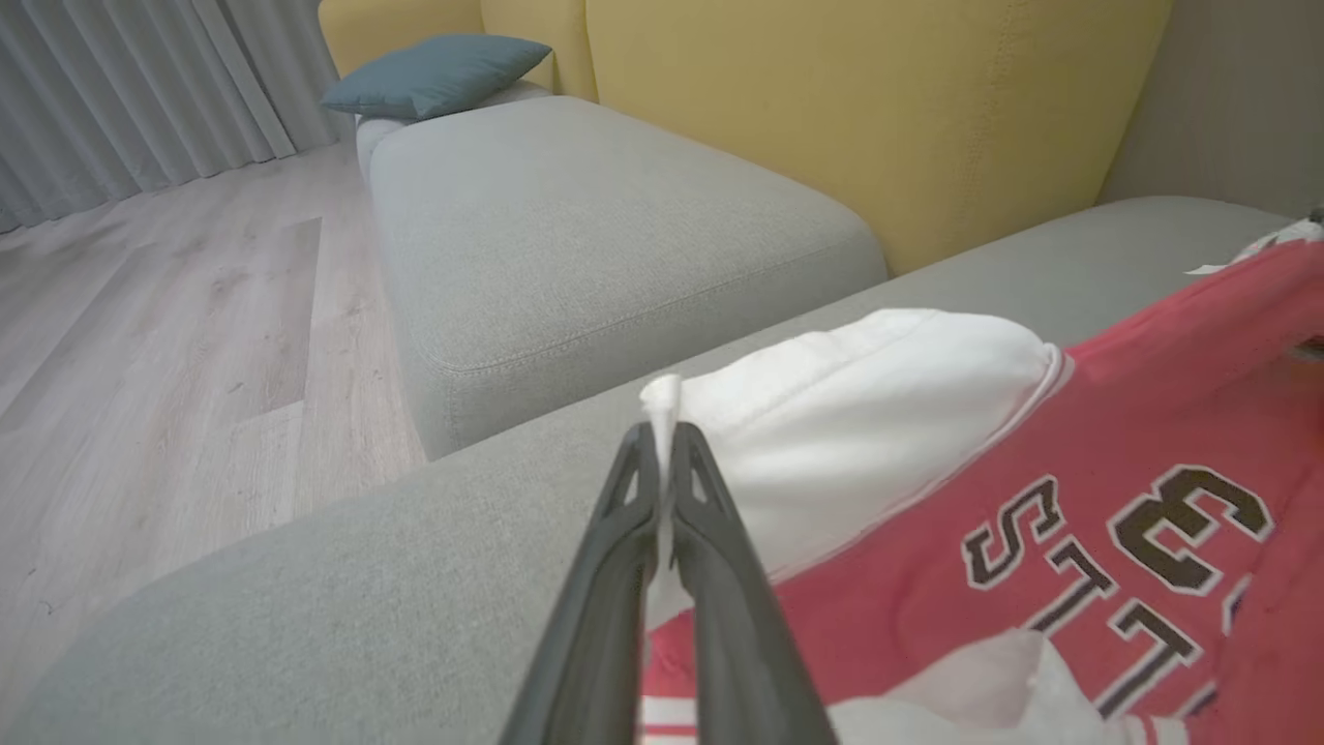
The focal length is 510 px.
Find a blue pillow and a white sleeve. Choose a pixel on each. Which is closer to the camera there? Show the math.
Blue pillow: pixel (434, 72), depth: about 126.8 cm
White sleeve: pixel (859, 414), depth: about 12.4 cm
Comparison: 12.4 < 126.8
Closer: white sleeve
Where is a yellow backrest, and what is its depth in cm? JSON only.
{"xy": [828, 103], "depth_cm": 65.4}
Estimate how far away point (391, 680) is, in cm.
21.2
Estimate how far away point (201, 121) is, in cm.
252.0
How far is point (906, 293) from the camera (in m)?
0.415
